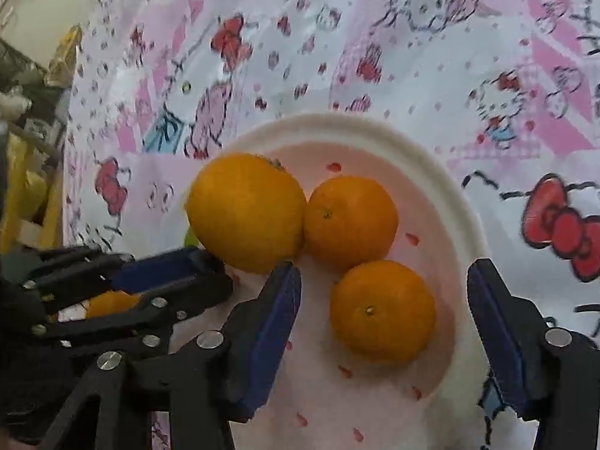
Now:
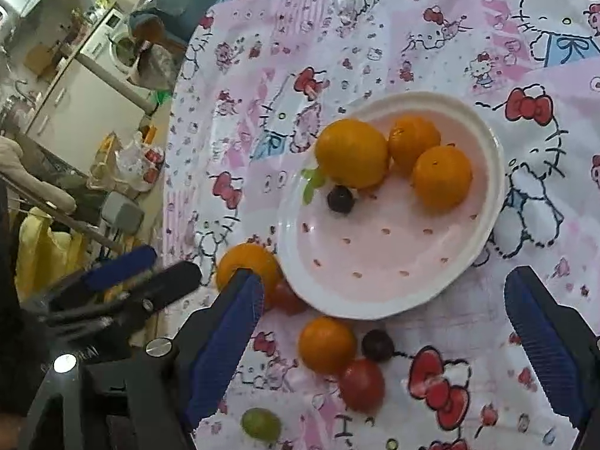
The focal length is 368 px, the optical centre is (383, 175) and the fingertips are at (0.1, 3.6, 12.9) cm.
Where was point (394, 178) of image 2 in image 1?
[308, 262]
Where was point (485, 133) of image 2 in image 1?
[472, 245]
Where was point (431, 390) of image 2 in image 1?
out of view
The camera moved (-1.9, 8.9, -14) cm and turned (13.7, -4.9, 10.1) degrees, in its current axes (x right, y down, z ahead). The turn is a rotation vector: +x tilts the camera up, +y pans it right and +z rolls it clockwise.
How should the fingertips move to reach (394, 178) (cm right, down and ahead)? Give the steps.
Same point in image 1: (308, 262)
Lens distortion: small
With the camera's turn undone = (308, 262) rotated by (-13.7, 4.9, -10.1) degrees = (361, 371)
Disparity in y = 371 - 178 = 193 px
Pixels from centre = 371 - 175 = 196 px
Depth = (focal length * move down - pixels from centre * move ahead) / disparity = (368 * 8.9 - 196 * (-14)) / 193 = (3275.2 - (-2744)) / 193 = 6019.2 / 193 = 31.2 cm
Right of the camera = (x - centre x) * depth / focal length = (394 - 383) * 31.2 / 368 = 0.9 cm
Down from the camera = (y - centre y) * depth / focal length = (178 - 175) * 31.2 / 368 = 0.3 cm
From the fingertips = (right, down, depth) - fingertips = (0.9, 0.3, 31.2) - (0.1, 3.6, 12.9) = (0.8, -3.3, 18.3) cm
Between the fingers? no
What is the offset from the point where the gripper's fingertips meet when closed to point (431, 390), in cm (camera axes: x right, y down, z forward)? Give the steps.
Same point in image 1: out of view, so can't triangulate
Depth by eye: about 20.4 cm
Right of the camera: about 3.1 cm
Down from the camera: about 13.7 cm
From the fingertips = (right, down, depth) - fingertips = (3.1, 13.7, 20.4) - (0.1, 3.6, 12.9) = (3.0, 10.1, 7.5) cm
Between the fingers? no
